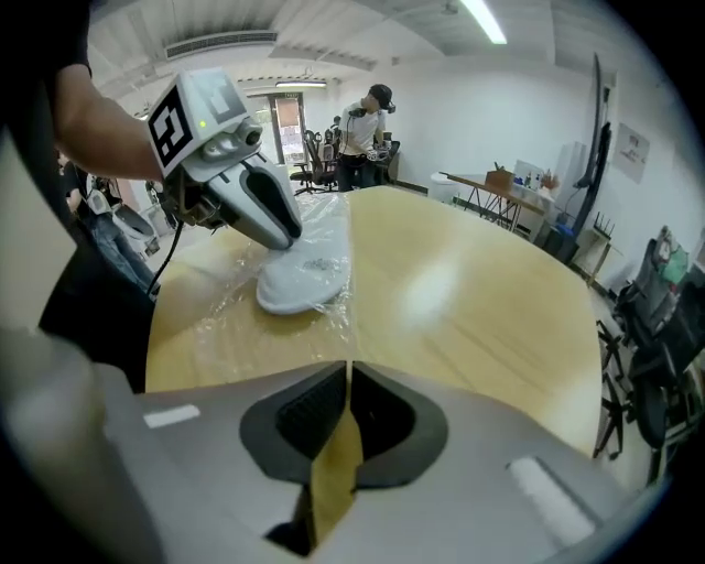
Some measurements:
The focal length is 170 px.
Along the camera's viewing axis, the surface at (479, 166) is 202.8 cm out.
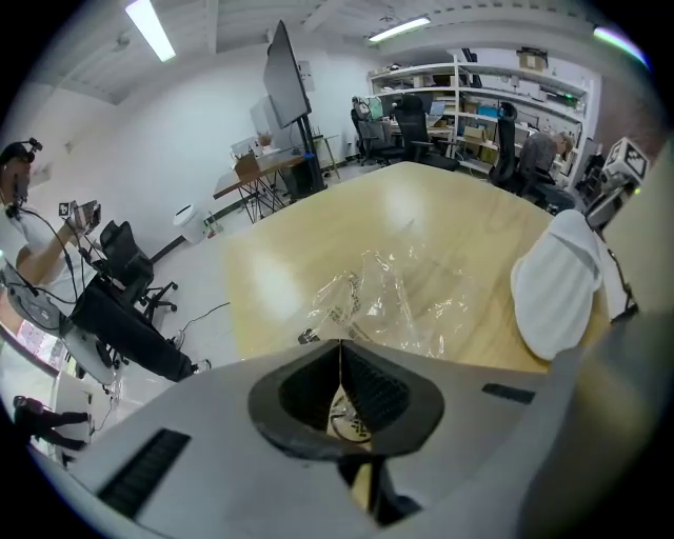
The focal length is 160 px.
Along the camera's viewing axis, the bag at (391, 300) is 15.4 cm out.
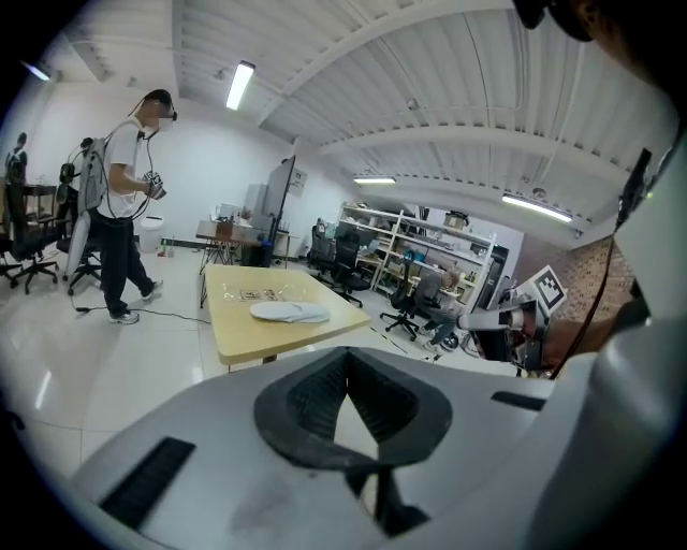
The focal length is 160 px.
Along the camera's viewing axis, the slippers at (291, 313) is 53.1 cm out.
